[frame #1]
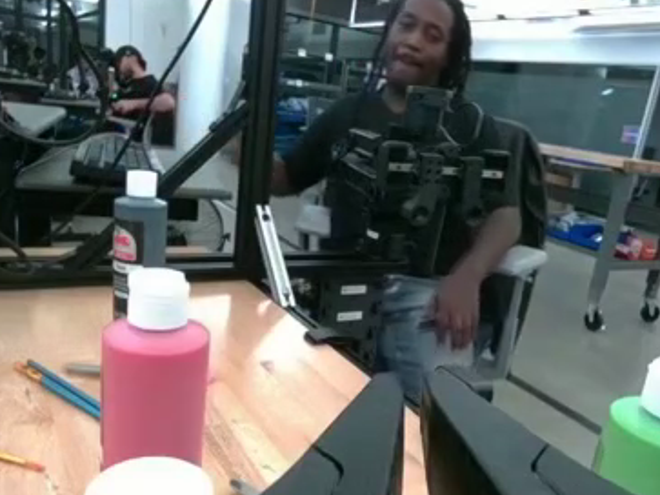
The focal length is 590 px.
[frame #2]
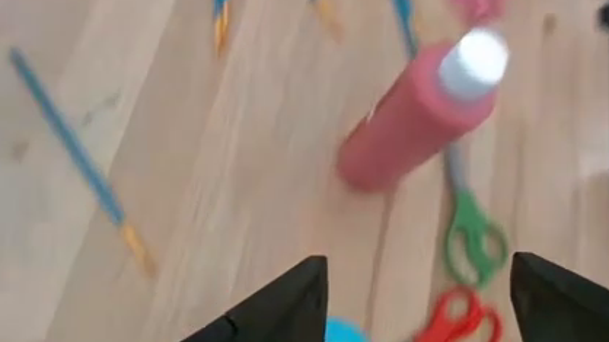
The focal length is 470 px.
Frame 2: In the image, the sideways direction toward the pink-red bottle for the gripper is right.
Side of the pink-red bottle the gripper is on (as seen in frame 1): right
